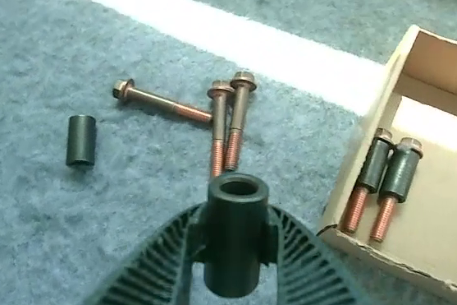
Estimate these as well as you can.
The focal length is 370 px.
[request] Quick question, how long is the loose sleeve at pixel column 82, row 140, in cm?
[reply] 3.5 centimeters
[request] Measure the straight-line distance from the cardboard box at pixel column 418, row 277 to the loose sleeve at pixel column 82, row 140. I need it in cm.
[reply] 22.2 centimeters
